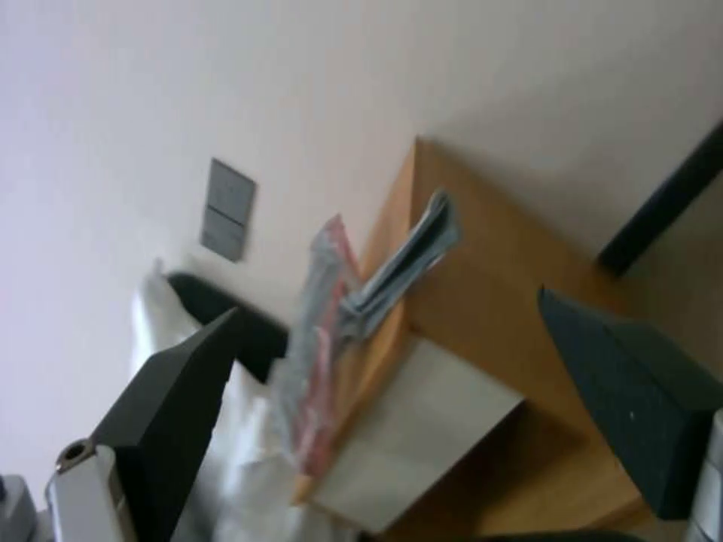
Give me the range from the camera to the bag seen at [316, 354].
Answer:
roughly 42.0 cm
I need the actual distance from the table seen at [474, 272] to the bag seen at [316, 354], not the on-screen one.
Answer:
roughly 21.5 cm
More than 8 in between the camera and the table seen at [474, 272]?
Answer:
yes
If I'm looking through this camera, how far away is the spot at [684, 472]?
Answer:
roughly 7.2 cm
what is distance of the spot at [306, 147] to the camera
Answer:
roughly 66.4 cm
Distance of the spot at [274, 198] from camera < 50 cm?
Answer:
no
